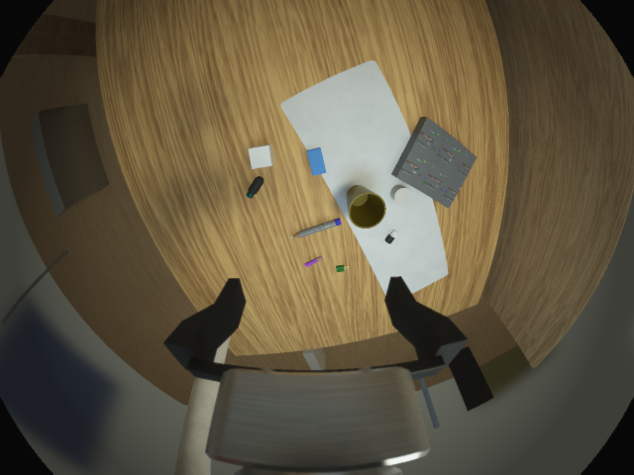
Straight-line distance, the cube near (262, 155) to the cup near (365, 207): 0.230 meters.
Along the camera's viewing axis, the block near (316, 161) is 0.401 meters out.
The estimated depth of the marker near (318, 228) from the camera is 0.473 meters.
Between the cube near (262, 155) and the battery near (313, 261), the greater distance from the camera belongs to the battery.
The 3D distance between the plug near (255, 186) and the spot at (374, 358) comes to 2.670 meters.
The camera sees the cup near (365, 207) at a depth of 0.450 meters.
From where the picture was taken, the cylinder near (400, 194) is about 0.430 meters away.
